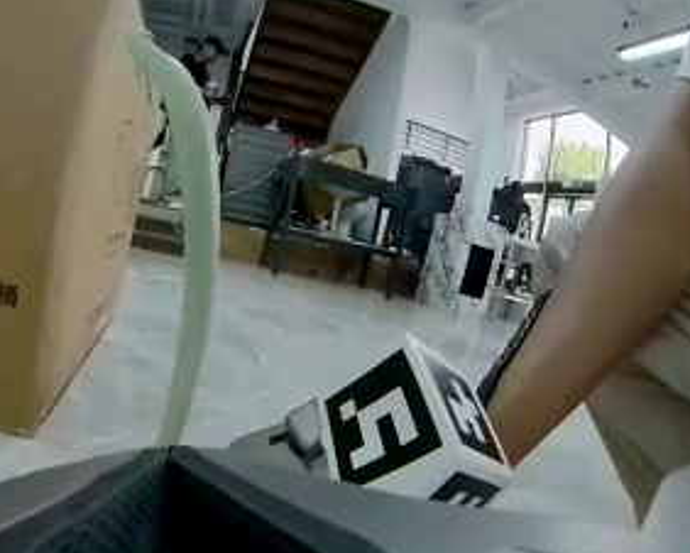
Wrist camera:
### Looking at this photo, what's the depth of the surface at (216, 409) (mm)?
626

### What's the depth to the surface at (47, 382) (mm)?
358

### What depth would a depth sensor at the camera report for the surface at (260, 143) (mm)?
3075

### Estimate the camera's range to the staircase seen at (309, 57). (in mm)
4034

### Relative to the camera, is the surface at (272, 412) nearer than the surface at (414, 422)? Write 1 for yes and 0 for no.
0

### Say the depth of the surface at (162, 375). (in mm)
655

